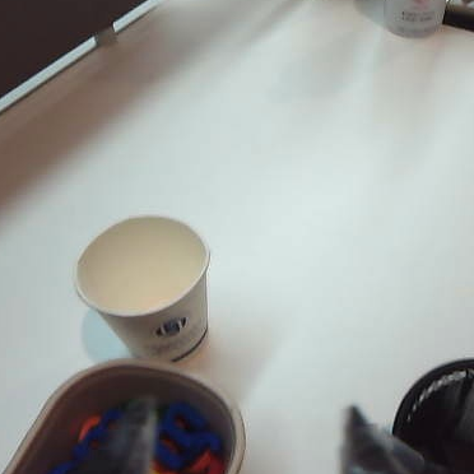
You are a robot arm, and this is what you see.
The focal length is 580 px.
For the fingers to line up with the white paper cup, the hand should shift 8.8 cm to the left.
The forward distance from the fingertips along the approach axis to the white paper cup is 21.3 cm.
